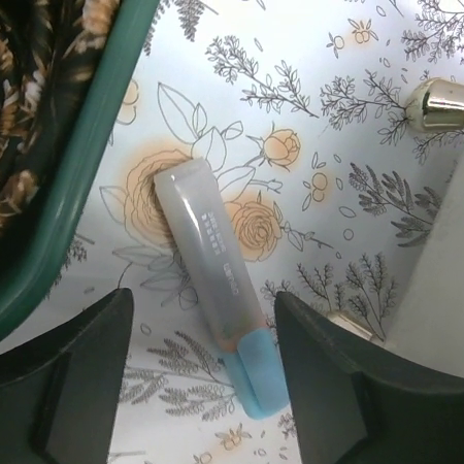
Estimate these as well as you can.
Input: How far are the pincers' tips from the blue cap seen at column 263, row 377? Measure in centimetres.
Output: The blue cap seen at column 263, row 377 is 5.0 cm away.
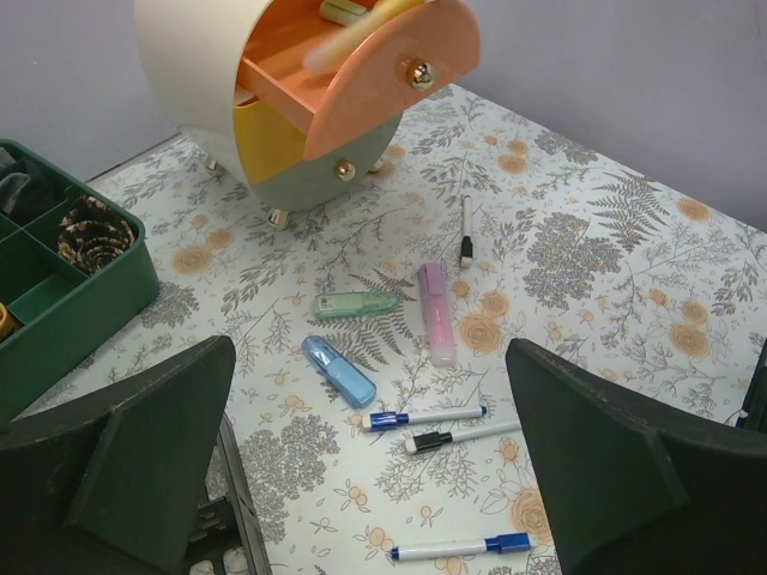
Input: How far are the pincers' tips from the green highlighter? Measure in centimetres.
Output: The green highlighter is 32.0 cm away.
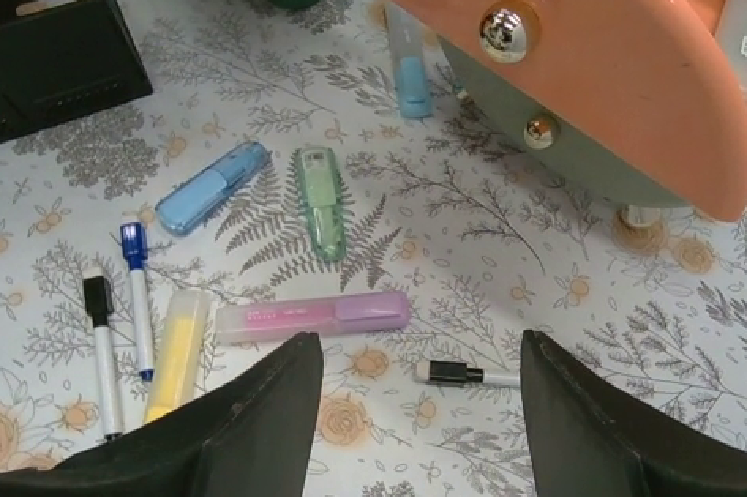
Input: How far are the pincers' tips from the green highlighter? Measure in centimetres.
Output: The green highlighter is 27.9 cm away.
